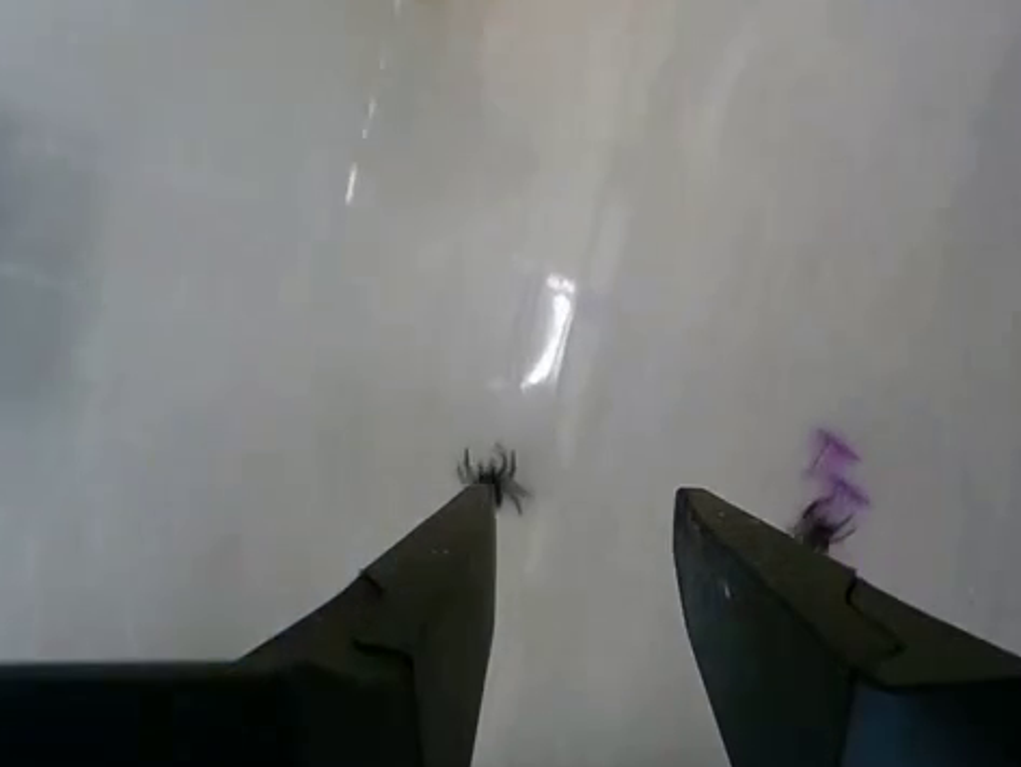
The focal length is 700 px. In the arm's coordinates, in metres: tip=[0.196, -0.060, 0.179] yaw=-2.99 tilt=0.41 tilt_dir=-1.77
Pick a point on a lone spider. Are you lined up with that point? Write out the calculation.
Lone spider: pixel (491, 469)
Where the gripper would land: (484, 457)
Offset right in the image ≈ 0.003 m
Offset up in the image ≈ -0.006 m
Image right, in the arm's axes = (cos(yaw), sin(yaw)) = (cos(-2.99), sin(-2.99)) = (-0.989, -0.151)
Image up, in the arm's axes = (-sin(yaw), cos(yaw)) = (0.151, -0.989)
Move = offset right × image right + offset up × image up = 0.003 × (-0.989, -0.151) + (-0.006) × (0.151, -0.989) = (-0.004, 0.005) m
Target = tip + move = (0.196, -0.060) + (-0.004, 0.005) = (0.192, -0.055) m
Distance to move = √((-0.004)² + 0.005²) = 0.006 m
Lined up (within 0.02 m)? 0.006 < 0.02, so yes
